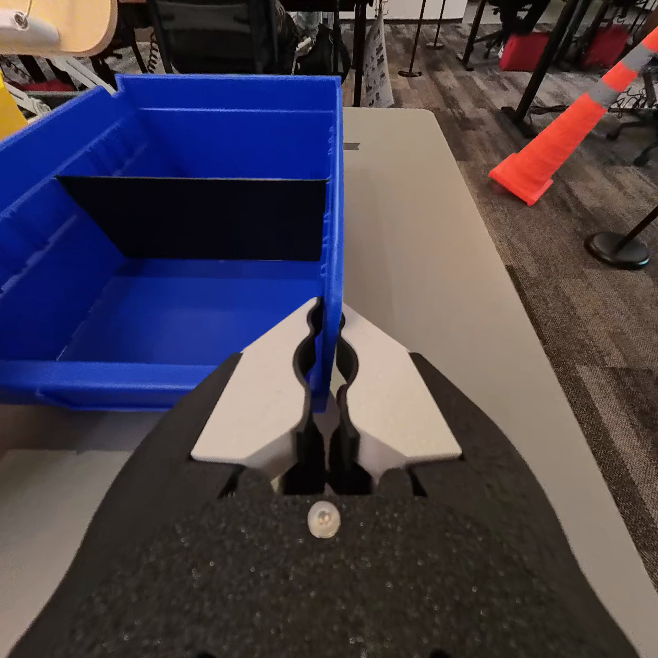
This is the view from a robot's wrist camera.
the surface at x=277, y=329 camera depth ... 11 cm.
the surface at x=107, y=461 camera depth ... 16 cm.
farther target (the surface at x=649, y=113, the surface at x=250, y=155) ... The surface at x=649, y=113.
